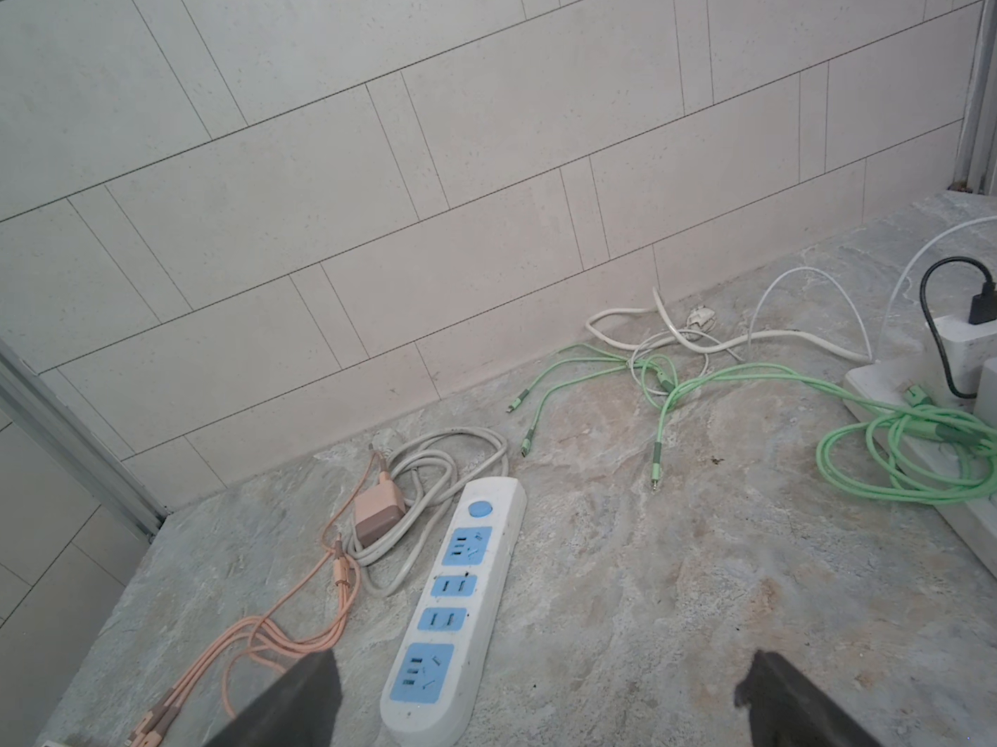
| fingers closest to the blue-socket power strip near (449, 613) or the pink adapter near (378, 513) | blue-socket power strip |
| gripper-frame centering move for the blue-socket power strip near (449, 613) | left 6.2 cm, then down 17.3 cm |
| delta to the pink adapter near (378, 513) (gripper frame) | left 14.6 cm, then down 18.7 cm, then forward 26.7 cm |
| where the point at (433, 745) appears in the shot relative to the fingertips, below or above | below |
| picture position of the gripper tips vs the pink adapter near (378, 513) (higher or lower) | lower |
